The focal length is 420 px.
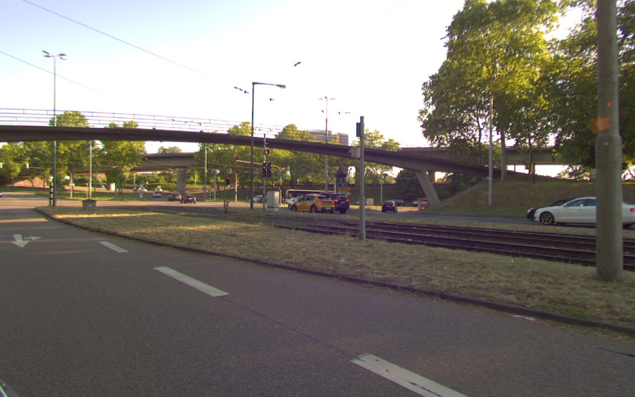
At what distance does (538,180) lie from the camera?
41.8 m

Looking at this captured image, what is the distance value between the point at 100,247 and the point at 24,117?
27.3 metres

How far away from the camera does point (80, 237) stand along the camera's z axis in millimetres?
14185

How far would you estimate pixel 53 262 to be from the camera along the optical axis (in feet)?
30.0

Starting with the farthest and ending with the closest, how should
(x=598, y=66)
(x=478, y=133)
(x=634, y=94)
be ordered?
(x=478, y=133)
(x=634, y=94)
(x=598, y=66)

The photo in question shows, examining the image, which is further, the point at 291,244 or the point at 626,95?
the point at 626,95

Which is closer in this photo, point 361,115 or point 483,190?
point 361,115

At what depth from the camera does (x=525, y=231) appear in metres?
13.8

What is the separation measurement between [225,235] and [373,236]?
4387 mm

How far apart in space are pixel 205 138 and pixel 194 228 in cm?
2426

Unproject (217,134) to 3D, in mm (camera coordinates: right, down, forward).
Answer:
(-8678, -5393, 36575)

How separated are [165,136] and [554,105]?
3356 cm

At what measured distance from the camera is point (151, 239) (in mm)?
12351

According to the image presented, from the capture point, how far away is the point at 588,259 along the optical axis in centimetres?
785

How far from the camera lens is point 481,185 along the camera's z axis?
151 feet

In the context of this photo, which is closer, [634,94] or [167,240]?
[167,240]

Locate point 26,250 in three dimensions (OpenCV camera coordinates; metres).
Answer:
(-7.48, 1.29, 11.09)

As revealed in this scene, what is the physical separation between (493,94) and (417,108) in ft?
43.2

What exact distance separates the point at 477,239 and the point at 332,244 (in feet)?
14.4

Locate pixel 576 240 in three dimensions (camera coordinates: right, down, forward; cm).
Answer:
(706, 112, 1115)

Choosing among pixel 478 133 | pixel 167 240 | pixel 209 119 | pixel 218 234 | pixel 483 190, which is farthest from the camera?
pixel 478 133

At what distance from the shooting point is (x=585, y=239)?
35.9 feet

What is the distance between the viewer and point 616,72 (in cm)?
559
